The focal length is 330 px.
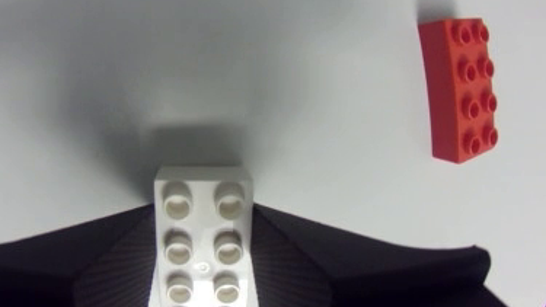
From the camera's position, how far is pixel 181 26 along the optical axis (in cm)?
10.7

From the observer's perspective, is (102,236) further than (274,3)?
No

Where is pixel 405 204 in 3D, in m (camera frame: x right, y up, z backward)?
(0.065, -0.025, -0.151)

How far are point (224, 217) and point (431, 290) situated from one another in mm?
66

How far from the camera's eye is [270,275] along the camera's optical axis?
0.280 feet

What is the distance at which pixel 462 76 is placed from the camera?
12.3 cm

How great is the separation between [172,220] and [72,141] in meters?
0.048

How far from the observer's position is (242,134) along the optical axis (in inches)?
4.76

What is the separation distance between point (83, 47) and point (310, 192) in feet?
0.338

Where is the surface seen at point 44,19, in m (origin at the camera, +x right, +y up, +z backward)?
(-0.080, 0.048, -0.091)

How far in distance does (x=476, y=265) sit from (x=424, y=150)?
110mm

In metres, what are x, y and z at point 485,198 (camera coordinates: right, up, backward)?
(0.133, -0.030, -0.174)

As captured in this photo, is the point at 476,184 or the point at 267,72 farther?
the point at 476,184

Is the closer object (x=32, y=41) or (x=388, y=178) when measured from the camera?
(x=32, y=41)

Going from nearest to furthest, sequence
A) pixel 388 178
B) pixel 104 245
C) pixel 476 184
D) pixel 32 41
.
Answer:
1. pixel 104 245
2. pixel 32 41
3. pixel 388 178
4. pixel 476 184

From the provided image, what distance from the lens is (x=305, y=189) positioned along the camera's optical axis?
0.435 feet

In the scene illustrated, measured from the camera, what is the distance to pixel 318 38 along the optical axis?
12.3 cm

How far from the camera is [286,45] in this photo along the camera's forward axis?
0.119 m

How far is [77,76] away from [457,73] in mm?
151

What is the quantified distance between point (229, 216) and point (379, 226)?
0.268 ft

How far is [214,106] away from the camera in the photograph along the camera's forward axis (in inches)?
4.56

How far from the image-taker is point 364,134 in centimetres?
13.6

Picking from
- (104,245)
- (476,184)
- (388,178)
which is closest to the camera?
(104,245)
